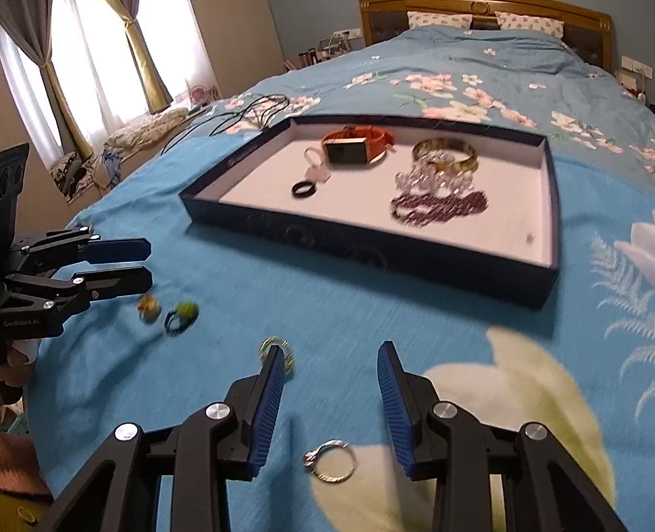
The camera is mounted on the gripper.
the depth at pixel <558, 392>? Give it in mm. 104 mm
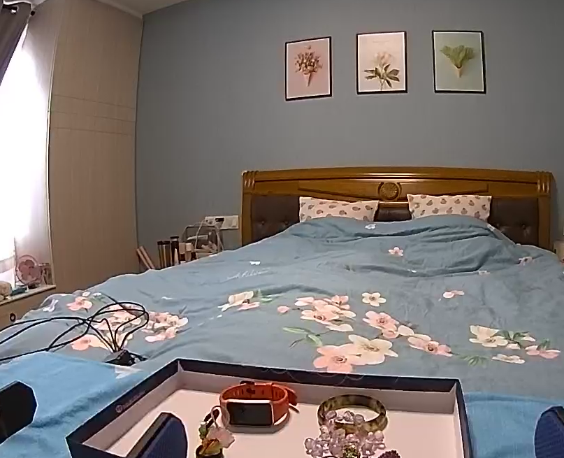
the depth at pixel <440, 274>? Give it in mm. 1442 mm
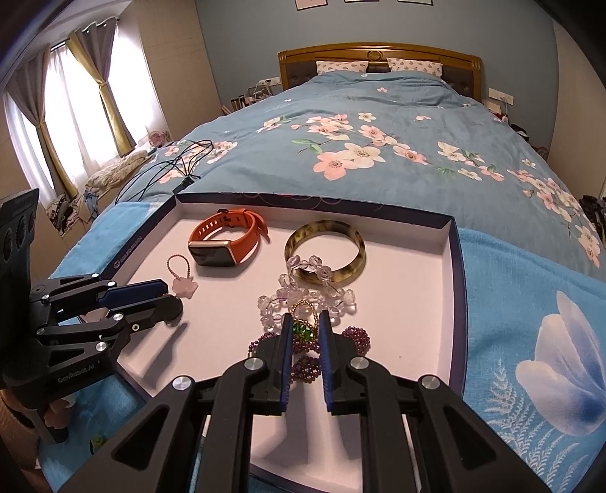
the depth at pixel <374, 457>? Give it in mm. 39 mm
